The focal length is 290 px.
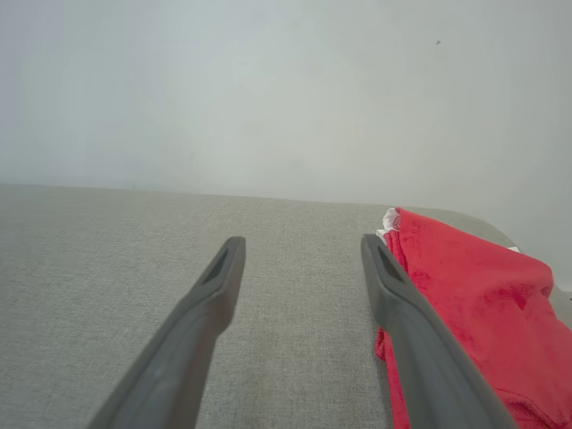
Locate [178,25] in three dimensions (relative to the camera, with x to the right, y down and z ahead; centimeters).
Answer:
(-15.0, -26.6, 43.8)

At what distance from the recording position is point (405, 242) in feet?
0.684

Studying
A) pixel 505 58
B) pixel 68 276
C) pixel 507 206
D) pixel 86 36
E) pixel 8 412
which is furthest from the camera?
pixel 507 206

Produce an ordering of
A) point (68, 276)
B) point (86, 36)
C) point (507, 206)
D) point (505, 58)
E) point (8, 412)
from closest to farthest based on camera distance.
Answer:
point (8, 412), point (68, 276), point (505, 58), point (86, 36), point (507, 206)

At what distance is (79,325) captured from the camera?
0.685 ft

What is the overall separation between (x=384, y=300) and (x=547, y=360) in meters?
0.166

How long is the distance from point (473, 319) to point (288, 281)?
0.144 metres

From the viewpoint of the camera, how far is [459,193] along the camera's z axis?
50.4 centimetres

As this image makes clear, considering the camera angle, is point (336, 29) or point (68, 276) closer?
point (68, 276)

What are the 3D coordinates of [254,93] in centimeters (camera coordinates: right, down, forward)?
(-4.7, -18.6, 46.8)

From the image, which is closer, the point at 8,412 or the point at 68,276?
the point at 8,412

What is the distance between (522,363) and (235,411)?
0.168 m

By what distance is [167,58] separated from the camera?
1.507ft

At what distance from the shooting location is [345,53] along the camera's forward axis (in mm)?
429

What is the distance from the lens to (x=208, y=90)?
473 mm

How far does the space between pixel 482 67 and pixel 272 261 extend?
0.427 metres

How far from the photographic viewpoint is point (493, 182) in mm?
488

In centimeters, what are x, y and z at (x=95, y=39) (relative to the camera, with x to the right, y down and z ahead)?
(-27.7, -25.5, 45.8)

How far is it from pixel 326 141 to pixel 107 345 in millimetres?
406

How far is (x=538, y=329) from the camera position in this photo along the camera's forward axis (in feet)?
0.572

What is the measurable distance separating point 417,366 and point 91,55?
584mm

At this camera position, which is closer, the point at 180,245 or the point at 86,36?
the point at 180,245

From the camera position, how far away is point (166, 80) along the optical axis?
1.553 feet
